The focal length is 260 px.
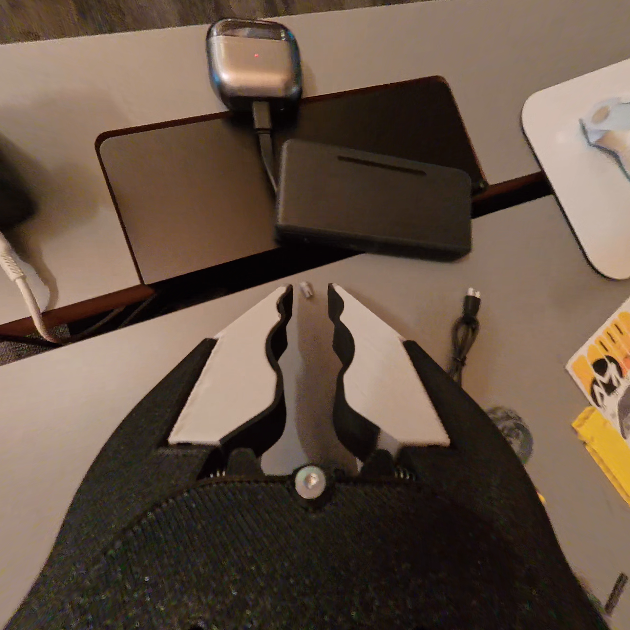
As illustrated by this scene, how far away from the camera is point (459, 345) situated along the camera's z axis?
181 millimetres

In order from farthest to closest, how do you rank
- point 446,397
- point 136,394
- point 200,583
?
point 136,394 → point 446,397 → point 200,583

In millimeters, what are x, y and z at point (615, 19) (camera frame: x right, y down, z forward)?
(281, -276, 247)

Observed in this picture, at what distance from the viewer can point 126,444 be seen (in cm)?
6.2

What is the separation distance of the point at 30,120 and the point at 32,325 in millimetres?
118

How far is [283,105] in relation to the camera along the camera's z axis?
0.561ft

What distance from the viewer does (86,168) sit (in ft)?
0.51

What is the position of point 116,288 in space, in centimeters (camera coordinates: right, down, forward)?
(-11.4, -1.5, 15.2)

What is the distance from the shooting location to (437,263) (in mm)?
191

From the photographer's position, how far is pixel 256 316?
0.11m

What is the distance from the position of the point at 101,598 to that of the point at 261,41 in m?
0.24

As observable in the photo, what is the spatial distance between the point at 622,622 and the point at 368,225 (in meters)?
0.33

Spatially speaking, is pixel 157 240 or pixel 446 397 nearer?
pixel 446 397

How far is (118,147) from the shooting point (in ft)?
0.52

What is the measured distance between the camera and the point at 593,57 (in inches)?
9.35

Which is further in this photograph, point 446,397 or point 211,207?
point 211,207

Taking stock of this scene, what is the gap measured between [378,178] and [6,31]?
4.823ft

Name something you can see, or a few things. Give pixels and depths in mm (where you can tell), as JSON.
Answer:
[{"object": "black power bank", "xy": [375, 201], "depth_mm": 163}, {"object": "grey table", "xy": [85, 392], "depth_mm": 144}, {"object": "cabled earbud case", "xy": [254, 64], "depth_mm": 156}, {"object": "small grey peg", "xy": [305, 290], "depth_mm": 168}, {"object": "black cable", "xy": [463, 327]}]
